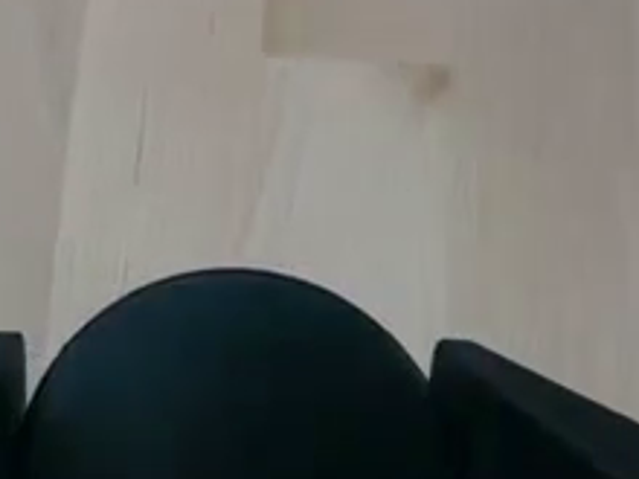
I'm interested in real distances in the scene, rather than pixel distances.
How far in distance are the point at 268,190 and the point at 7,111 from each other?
7.0 cm

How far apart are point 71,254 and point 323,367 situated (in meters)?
0.144

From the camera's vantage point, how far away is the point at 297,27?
245 millimetres

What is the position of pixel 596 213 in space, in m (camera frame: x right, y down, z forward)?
(0.064, -0.006, 0.239)

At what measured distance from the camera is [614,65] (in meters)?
0.250

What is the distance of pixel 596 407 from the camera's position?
0.302 ft

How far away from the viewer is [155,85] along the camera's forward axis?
237mm

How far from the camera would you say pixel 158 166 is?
0.759 feet

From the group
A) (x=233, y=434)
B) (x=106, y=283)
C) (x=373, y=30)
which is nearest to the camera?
(x=233, y=434)

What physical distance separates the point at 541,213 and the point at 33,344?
12.5 centimetres

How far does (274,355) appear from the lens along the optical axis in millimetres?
93

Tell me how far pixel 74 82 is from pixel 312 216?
7.0 centimetres

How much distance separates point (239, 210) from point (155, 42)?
5.1 centimetres

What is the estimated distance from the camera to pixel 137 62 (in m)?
0.238

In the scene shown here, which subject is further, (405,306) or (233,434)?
(405,306)

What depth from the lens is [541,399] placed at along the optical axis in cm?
9.3

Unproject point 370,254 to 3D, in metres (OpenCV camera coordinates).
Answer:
(0.011, 0.003, 0.231)

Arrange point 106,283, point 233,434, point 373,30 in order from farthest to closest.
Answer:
point 373,30 > point 106,283 > point 233,434

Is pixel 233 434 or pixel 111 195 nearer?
pixel 233 434

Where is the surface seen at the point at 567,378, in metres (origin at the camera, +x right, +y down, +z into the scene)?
(0.054, 0.031, 0.228)

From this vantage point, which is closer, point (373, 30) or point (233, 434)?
point (233, 434)

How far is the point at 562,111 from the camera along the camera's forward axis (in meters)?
0.245
